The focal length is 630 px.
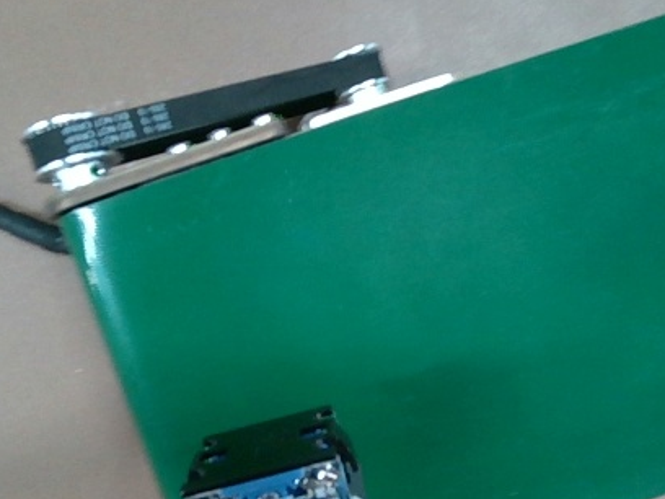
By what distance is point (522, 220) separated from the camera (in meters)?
0.20

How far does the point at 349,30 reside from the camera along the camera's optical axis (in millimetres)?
271

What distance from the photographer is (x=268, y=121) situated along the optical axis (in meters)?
0.21

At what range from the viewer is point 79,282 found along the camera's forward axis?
0.884 feet

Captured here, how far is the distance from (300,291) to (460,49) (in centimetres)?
13.5

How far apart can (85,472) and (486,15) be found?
260 millimetres

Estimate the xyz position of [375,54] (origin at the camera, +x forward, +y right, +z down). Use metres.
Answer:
(0.234, 0.016, -0.070)

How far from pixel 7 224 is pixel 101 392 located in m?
0.08

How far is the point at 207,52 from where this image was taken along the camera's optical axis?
0.27m

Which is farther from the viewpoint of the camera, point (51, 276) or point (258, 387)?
point (51, 276)

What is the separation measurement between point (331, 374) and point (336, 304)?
0.074ft

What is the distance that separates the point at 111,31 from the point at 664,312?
0.24 m

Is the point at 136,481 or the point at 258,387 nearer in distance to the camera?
the point at 258,387

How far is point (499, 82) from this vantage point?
0.20 meters

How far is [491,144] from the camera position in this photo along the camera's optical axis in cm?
19.9

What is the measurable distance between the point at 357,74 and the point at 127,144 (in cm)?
8.3

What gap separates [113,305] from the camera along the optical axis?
0.20m

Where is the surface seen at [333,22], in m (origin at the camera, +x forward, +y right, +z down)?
(0.271, 0.000, -0.093)

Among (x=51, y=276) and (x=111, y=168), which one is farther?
(x=51, y=276)

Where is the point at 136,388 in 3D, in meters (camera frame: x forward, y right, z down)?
(0.203, -0.064, 0.046)

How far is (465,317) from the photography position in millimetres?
200
